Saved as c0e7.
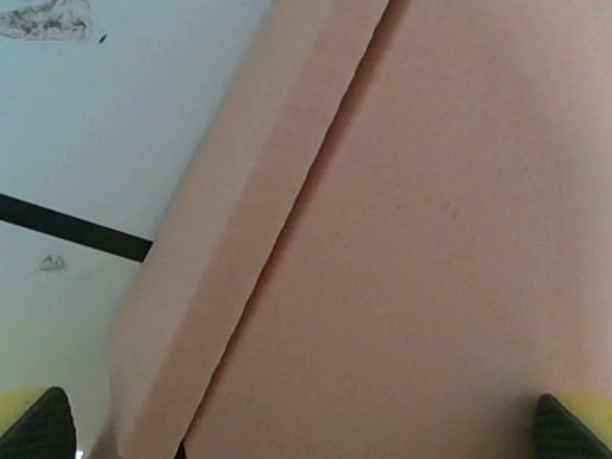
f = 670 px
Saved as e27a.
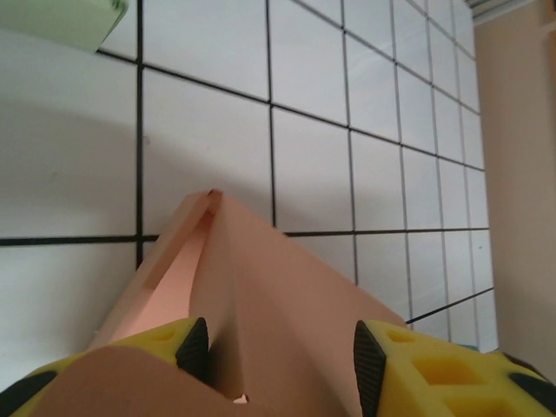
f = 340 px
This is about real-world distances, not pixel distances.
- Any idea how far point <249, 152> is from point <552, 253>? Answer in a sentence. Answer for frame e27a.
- Measured point to point, point <249, 152> and point <552, 253> are 22.7 in apart.
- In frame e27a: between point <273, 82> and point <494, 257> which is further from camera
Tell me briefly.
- For point <273, 82> versus point <494, 257>, the deeper object is point <494, 257>.
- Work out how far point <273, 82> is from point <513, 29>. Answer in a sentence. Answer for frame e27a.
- The segment joining point <273, 82> and point <513, 29> has a length of 23.8 in.
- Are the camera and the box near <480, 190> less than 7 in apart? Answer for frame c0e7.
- yes
